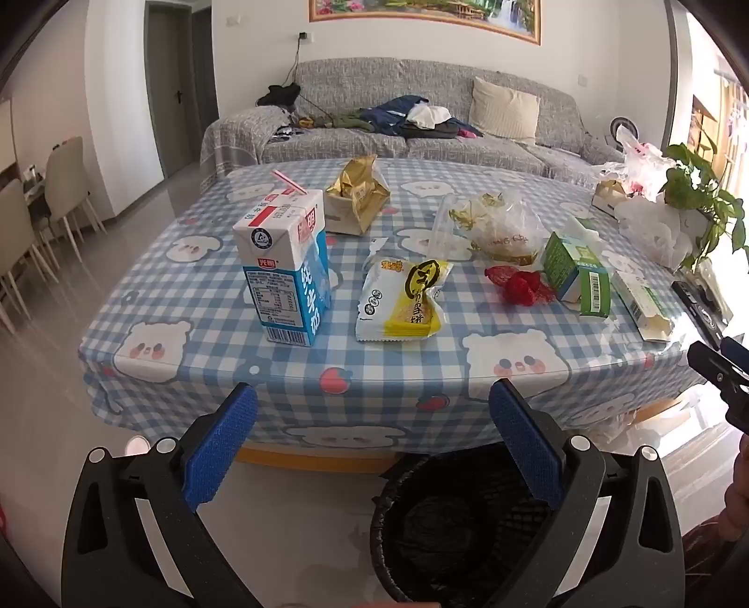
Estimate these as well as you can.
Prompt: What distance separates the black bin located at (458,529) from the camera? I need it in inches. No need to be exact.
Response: ~17 in

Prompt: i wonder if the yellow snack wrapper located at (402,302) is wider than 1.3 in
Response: yes

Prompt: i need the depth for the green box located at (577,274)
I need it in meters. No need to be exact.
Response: ~0.24 m

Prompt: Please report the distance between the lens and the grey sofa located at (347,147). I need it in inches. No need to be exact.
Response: ~41 in

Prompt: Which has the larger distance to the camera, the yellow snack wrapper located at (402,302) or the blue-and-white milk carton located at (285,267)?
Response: the yellow snack wrapper

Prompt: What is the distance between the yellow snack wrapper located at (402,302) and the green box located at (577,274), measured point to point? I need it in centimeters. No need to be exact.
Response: ~19 cm

